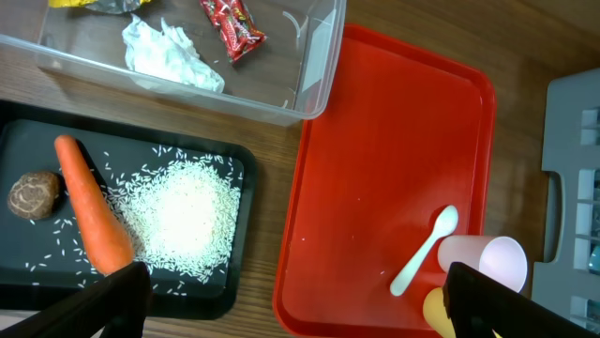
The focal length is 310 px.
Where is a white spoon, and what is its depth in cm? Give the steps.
Location: (446, 221)
Opposite edges: (396, 295), (456, 209)
Apparent size = √((456 - 396)² + (295 - 209)²) = 105 px
Real size ≈ 15.2 cm
Depth = focal length · real size / apparent size = 310 · 15.2 / 105 = 44.9 cm
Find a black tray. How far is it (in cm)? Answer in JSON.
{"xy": [32, 125], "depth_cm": 31.2}
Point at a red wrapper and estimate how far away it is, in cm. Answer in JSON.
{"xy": [242, 38], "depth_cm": 35.4}
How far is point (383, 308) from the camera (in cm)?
40.9
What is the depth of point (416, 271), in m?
0.426
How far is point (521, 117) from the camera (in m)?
0.507
